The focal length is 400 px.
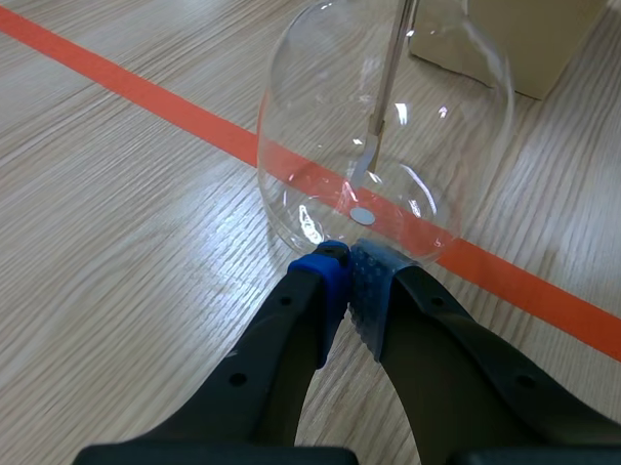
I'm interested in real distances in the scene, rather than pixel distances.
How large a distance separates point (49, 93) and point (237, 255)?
0.161 meters

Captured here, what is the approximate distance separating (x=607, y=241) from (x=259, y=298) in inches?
6.63

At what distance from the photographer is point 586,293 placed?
6.84 inches

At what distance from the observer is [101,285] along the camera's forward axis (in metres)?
0.168

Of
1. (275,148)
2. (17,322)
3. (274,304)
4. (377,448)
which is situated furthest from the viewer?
(275,148)

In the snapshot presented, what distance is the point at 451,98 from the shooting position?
0.821 feet

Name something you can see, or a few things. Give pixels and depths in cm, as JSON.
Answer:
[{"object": "flask", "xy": [386, 141], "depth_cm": 21.8}]

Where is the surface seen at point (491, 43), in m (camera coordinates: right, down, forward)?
(0.111, -0.116, 0.246)

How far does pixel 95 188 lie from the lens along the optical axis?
0.197 m

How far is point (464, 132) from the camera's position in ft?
0.763

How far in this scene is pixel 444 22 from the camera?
0.253 meters

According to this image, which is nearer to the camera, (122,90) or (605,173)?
(605,173)

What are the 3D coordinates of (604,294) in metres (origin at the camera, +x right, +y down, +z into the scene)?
(0.130, 0.028, 0.174)

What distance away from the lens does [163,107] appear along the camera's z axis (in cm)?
23.3

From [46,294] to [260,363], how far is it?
13.6 cm

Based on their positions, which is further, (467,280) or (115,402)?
(467,280)

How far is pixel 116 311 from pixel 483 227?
168 mm

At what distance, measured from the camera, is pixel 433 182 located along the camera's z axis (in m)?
0.208
